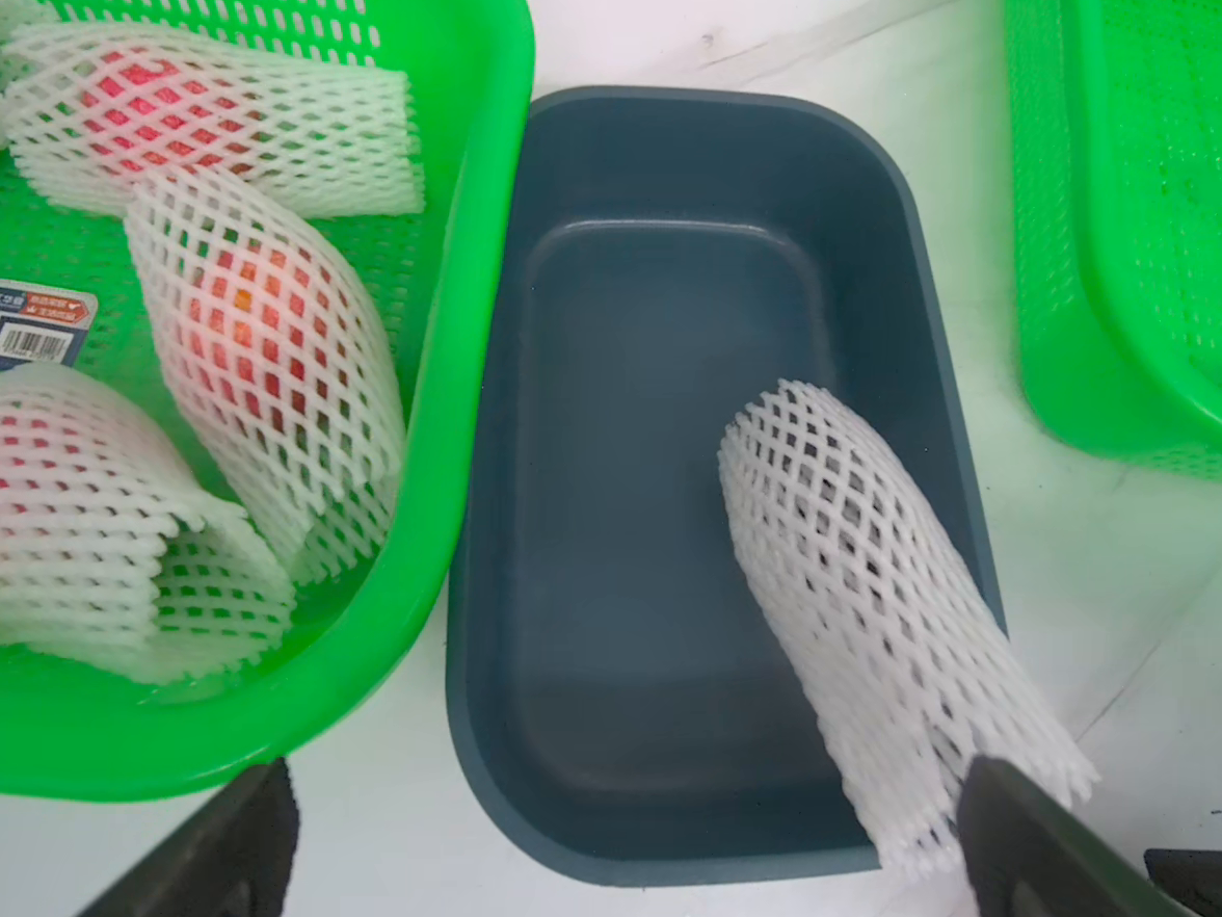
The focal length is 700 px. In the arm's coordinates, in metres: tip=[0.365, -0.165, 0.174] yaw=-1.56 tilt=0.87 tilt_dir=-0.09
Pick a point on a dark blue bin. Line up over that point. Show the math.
Dark blue bin: at (723, 109)
Going straight down, the gripper lands at: (577, 754)
Offset right in the image ~ 0.046 m
Offset up in the image ~ 0.210 m
Image right, in the arm's axes = (cos(yaw), sin(yaw)) = (cos(-1.56), sin(-1.56)) = (0.011, -1.000)
Image up, in the arm's axes = (-sin(yaw), cos(yaw)) = (1.000, 0.011)
Move = offset right * image right + offset up * image up = 0.046 * (0.011, -1.000) + 0.210 * (1.000, 0.011) = (0.211, -0.044) m
Target = tip + move = (0.365, -0.165) + (0.211, -0.044) = (0.576, -0.209) m
Length of the move = sqrt(0.211**2 + (-0.044)**2) = 0.216 m
Lined up before moving (within 0.02 m)? 0.216 >= 0.02, so no
